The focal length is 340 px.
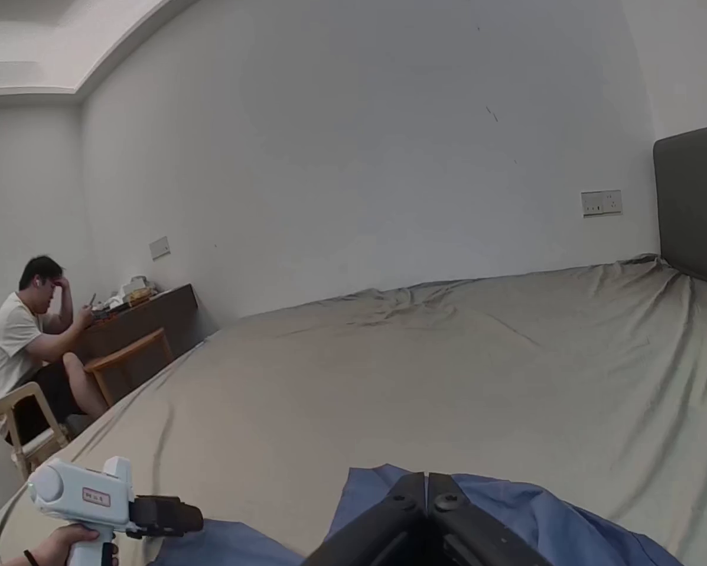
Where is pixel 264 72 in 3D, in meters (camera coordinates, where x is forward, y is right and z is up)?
(1.365, -0.457, 0.966)

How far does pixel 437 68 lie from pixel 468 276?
859mm

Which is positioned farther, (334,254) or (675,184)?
(334,254)

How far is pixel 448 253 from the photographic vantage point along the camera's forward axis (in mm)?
1295

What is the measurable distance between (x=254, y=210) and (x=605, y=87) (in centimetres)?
158.4

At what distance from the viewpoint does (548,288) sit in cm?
95.3

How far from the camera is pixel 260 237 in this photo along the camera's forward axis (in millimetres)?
1550

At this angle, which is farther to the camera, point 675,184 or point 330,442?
point 675,184

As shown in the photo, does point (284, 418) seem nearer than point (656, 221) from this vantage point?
Yes

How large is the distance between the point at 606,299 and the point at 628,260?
0.48m

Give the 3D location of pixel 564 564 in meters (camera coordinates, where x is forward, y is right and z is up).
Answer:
(0.167, 0.162, -0.231)

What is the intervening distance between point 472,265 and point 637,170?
805 millimetres

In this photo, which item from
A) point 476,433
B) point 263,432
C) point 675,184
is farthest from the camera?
point 675,184

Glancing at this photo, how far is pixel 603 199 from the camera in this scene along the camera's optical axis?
103.5cm

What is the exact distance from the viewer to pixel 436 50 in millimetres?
1126

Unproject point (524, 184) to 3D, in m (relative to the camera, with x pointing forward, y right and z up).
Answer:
(1.137, 0.629, 0.399)

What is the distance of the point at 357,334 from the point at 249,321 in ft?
2.47

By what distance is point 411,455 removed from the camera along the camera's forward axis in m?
0.42

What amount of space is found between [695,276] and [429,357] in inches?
38.24

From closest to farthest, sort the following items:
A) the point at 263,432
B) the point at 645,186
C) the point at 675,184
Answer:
the point at 263,432 < the point at 675,184 < the point at 645,186

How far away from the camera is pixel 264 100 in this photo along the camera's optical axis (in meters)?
1.39

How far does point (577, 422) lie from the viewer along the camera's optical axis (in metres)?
0.36

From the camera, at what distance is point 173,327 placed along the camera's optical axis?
1.61m
